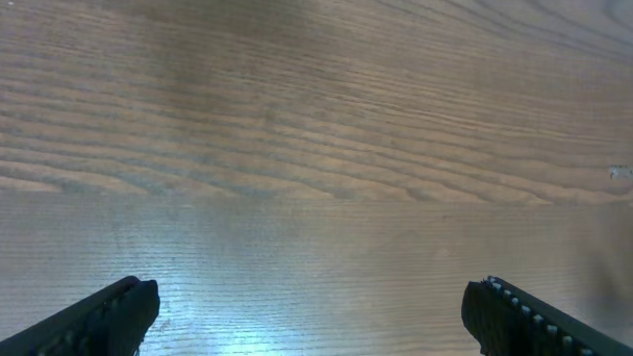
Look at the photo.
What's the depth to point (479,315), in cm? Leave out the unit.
9.7
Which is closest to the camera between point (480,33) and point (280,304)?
point (280,304)
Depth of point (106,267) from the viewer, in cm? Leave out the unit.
26.2
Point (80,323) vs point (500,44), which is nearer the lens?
point (80,323)
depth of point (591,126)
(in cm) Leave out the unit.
43.2
